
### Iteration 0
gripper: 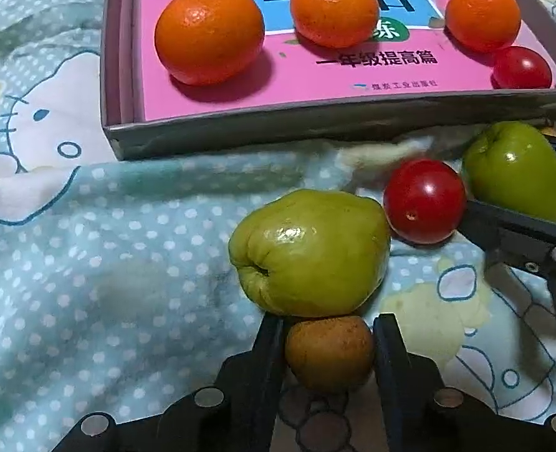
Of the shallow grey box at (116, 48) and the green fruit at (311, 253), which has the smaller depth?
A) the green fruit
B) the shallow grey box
A) the green fruit


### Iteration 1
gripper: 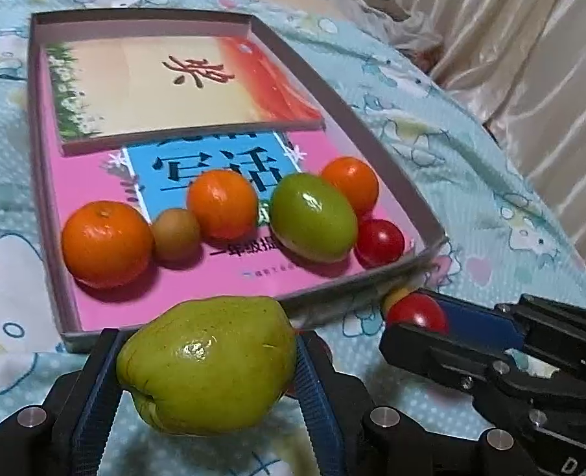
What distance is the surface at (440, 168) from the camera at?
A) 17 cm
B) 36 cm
B) 36 cm

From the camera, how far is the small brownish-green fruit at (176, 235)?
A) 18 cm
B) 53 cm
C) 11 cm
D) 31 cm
A) 18 cm

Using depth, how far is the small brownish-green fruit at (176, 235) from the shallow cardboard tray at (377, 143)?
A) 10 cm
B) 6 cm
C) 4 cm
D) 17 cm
D) 17 cm


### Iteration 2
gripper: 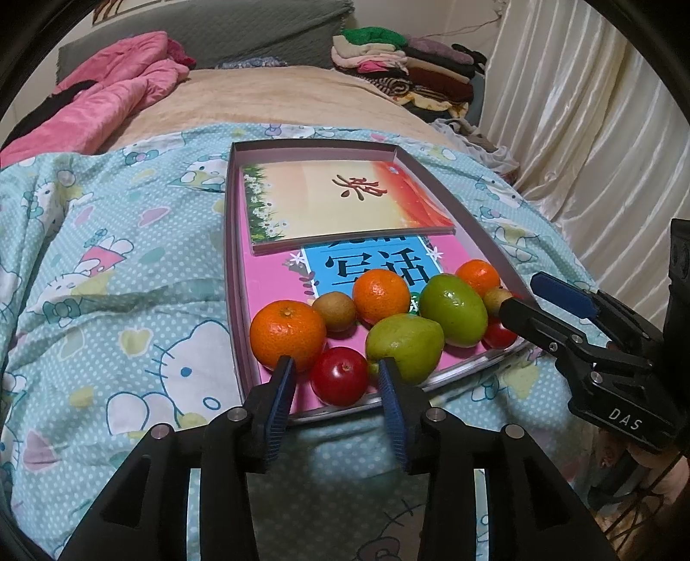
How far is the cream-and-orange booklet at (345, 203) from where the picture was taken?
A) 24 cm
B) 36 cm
A) 24 cm

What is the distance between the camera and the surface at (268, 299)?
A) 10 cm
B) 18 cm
B) 18 cm

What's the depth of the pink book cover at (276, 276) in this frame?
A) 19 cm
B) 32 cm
A) 19 cm

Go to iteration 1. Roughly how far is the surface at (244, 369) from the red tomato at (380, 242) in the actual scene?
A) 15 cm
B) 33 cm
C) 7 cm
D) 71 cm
A) 15 cm

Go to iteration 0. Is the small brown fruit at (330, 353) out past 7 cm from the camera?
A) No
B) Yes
B) Yes

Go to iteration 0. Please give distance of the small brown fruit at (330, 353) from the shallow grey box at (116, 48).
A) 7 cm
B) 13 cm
B) 13 cm

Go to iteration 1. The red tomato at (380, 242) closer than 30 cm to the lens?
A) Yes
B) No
A) Yes

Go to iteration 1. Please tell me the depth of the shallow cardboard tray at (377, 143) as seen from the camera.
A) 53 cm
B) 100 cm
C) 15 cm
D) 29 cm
D) 29 cm

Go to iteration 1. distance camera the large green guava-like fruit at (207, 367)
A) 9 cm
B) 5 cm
A) 9 cm

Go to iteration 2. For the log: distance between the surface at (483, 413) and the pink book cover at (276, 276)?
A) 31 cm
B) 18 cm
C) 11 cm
B) 18 cm

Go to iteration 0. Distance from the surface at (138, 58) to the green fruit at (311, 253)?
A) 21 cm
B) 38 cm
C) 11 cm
C) 11 cm

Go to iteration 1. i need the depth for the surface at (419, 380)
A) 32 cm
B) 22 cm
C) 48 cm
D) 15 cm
B) 22 cm

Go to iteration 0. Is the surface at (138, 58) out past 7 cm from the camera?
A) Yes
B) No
A) Yes

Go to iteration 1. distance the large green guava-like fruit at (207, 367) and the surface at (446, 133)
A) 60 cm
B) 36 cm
B) 36 cm

